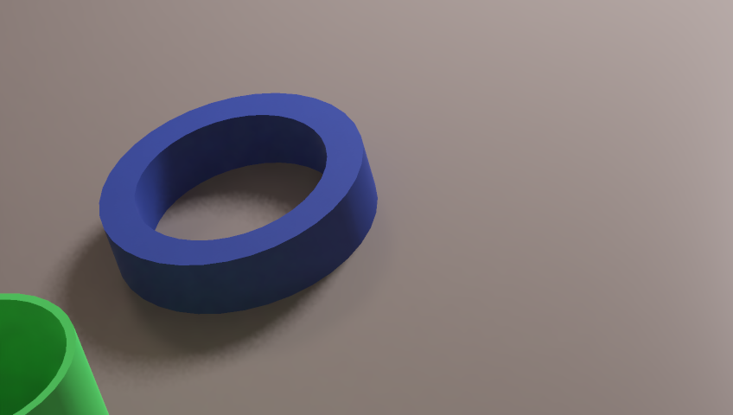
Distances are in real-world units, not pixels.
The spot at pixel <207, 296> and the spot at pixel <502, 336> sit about 116 mm from each other.
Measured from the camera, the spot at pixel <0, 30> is 1162 mm away.
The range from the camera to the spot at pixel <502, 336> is 920 mm.
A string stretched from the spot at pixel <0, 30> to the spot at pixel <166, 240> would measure 231 mm.
